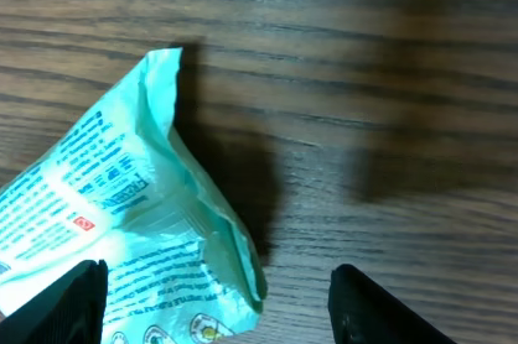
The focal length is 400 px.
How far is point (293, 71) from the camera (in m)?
0.10
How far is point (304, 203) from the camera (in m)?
0.12
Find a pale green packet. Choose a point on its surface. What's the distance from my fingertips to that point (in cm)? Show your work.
Where the fingertips would meet: at (219, 283), depth ~ 9.5 cm
Pale green packet: at (115, 201), depth ~ 10.4 cm
Forward = object depth - fingertip depth = 10.4 - 9.5 = 0.9 cm
Right of the fingertips ~ -2.7 cm
Down from the fingertips ~ -1.8 cm
Straight-line distance = sqrt(forward**2 + right**2 + down**2) = sqrt(0.9**2 + (-2.7)**2 + (-1.8)**2) = 3.4 cm
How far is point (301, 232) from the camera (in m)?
0.12
